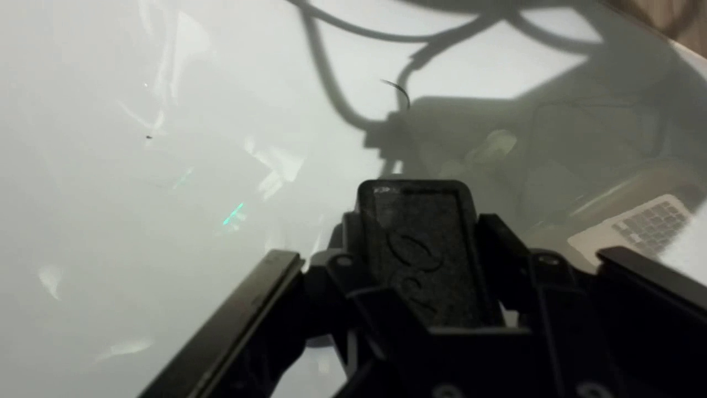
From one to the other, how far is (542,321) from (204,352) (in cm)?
7.5

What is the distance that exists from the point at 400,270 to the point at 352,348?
4.8 centimetres

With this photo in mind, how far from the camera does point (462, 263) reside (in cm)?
15.2

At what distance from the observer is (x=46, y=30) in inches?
21.03

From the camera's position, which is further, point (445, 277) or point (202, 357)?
point (445, 277)

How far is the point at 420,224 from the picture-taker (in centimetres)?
15.9

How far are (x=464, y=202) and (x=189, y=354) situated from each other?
0.384 ft

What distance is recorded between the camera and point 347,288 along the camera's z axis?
0.11 meters

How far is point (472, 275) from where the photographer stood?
0.15m

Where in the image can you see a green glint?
(232, 214)

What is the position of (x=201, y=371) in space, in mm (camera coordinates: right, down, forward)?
(-30, 35, 81)

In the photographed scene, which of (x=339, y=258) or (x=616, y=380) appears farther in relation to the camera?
(x=339, y=258)

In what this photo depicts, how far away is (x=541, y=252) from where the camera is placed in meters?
0.13

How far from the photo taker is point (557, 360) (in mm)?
77

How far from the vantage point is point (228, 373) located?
0.266 ft

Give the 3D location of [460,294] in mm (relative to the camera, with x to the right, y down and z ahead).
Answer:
(39, 34, 145)

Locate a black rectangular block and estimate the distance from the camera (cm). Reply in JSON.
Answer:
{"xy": [425, 221], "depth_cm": 16.0}

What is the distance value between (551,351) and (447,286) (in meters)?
0.07
